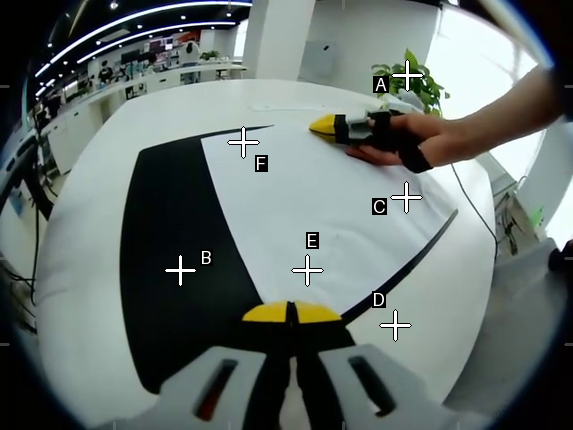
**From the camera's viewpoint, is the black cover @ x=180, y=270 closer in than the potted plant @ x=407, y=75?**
Yes.

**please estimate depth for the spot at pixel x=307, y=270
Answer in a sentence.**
The spot at pixel x=307, y=270 appears at a camera distance of 14.3 cm.

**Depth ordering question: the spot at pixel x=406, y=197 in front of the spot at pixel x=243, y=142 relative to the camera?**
Yes.

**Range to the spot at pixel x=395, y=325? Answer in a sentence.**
Measured from the camera, the spot at pixel x=395, y=325 is 11.9 cm away.

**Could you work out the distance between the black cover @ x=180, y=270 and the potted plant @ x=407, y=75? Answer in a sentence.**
Measured point to point, the black cover @ x=180, y=270 and the potted plant @ x=407, y=75 are 103.2 cm apart.

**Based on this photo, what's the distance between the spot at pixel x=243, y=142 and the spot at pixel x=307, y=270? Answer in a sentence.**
The direct distance between the spot at pixel x=243, y=142 and the spot at pixel x=307, y=270 works out to 21.1 cm.

